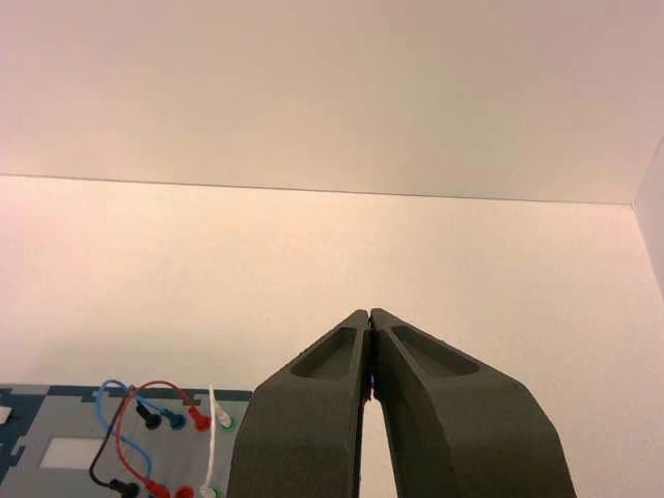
> What's the camera depth reading for pixel (16, 185)?
Roughly 811 mm.
> Looking at this photo, what's the depth of pixel (390, 94)?
Roughly 577 mm.
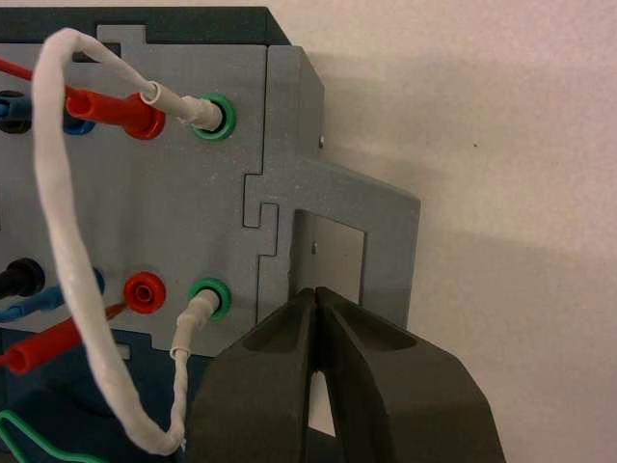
> What's the camera depth reading for pixel (223, 60)?
Roughly 122 mm.
> Looking at this photo, what's the depth of pixel (547, 407)?
Roughly 216 mm.
